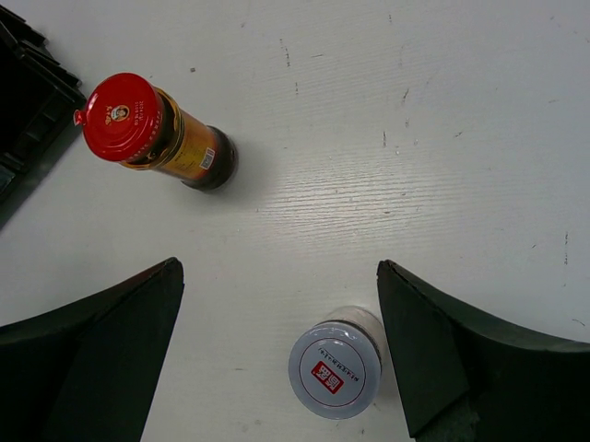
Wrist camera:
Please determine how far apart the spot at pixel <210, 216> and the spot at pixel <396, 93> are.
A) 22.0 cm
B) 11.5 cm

A

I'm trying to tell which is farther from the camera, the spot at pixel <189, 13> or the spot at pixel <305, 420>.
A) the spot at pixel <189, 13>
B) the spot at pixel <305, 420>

A

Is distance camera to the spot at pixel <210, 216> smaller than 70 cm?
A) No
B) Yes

B

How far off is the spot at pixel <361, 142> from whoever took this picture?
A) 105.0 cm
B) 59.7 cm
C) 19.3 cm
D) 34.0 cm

D

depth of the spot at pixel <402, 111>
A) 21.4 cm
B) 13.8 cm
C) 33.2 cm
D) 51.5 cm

C

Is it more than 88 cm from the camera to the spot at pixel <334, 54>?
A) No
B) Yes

A

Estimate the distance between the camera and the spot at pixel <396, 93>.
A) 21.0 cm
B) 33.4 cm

B

